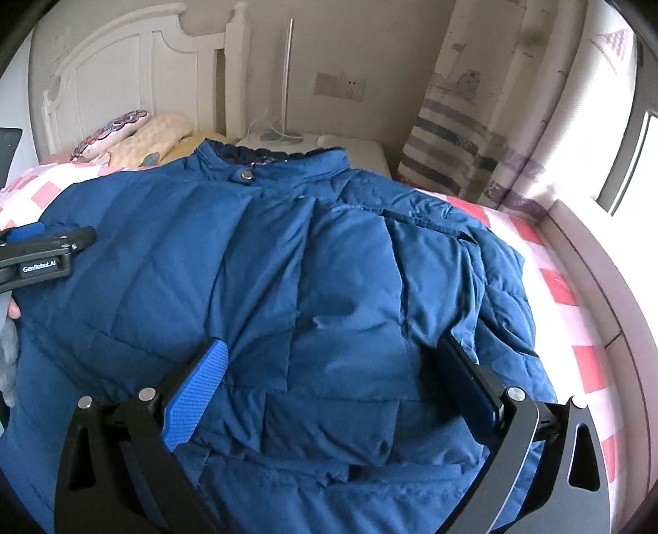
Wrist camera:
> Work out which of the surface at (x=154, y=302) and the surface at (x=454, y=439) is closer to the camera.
surface at (x=454, y=439)
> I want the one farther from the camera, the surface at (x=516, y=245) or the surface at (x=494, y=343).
surface at (x=516, y=245)
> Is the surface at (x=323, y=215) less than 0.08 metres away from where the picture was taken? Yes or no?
no
